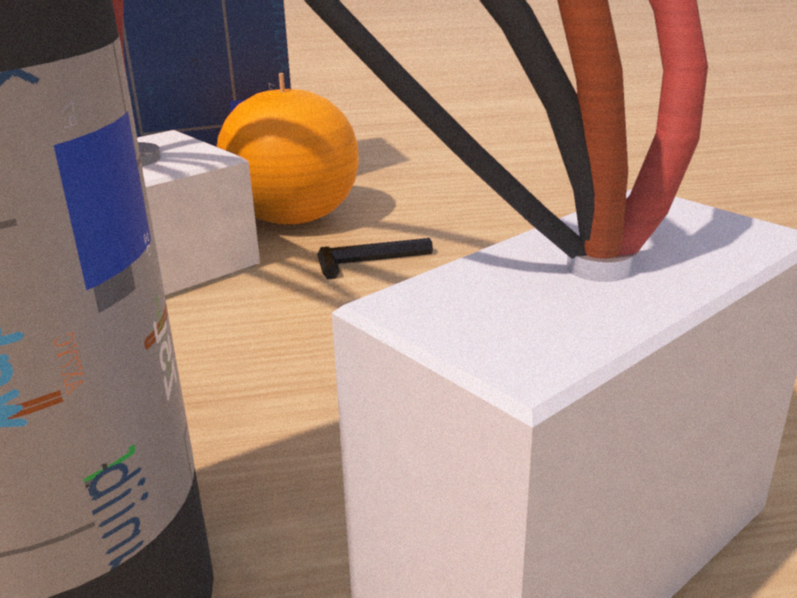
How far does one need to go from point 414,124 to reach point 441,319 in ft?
1.732

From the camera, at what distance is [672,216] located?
0.219 m

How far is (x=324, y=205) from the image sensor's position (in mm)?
451

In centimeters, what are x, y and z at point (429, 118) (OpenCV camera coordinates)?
(0.7, -3.8, 16.5)

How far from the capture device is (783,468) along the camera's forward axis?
0.871 ft

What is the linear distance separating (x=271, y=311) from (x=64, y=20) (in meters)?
0.243

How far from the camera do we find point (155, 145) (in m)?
0.399

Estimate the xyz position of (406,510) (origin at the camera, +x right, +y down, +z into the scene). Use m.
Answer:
(0.002, 0.048, 0.180)

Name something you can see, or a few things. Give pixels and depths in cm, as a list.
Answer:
- hex key (369, 253): 42.1 cm

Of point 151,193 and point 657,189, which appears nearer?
point 657,189

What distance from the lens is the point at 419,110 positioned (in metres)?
0.165

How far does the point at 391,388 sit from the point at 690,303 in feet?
0.223

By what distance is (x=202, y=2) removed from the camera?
17.92 inches

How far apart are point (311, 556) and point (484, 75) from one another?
2.298 feet

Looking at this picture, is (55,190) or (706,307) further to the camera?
(706,307)

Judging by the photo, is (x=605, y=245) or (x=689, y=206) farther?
(x=689, y=206)

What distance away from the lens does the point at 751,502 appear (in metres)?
0.236

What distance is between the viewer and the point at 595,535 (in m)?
0.170
